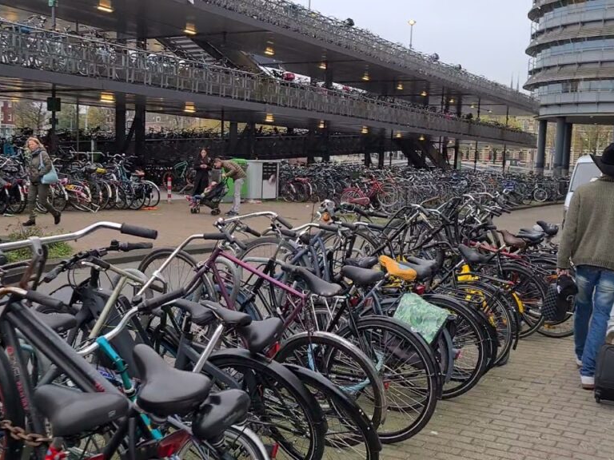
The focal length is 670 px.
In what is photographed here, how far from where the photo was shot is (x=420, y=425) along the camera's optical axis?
3.92 m

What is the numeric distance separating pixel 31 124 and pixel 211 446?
2097 inches

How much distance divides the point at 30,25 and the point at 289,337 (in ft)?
48.0

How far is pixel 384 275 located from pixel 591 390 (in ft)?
6.59

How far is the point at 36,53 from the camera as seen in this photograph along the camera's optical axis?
15.7 meters

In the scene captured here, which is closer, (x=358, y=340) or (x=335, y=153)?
(x=358, y=340)

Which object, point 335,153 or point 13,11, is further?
point 335,153

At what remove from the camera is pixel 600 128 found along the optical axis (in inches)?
2866

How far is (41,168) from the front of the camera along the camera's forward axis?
461 inches

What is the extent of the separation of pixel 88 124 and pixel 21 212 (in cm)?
4716

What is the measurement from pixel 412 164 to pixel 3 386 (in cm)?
4153

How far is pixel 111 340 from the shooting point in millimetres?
2906

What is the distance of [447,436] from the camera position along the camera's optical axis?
13.6 ft

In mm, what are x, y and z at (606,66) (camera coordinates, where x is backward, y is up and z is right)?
(-43251, 10379, 18977)

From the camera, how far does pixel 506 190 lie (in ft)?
81.0

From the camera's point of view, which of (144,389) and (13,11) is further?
(13,11)

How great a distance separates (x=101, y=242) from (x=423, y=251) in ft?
19.3

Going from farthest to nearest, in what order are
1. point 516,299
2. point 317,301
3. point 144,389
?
1. point 516,299
2. point 317,301
3. point 144,389

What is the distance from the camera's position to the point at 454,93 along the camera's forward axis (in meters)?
46.9

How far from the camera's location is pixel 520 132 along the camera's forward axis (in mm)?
49948

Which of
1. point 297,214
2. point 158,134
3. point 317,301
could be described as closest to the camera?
point 317,301

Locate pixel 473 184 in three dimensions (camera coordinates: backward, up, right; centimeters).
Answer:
(-2285, 153, 563)

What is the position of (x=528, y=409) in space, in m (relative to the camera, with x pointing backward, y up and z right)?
(-4.70, -1.24, 1.53)
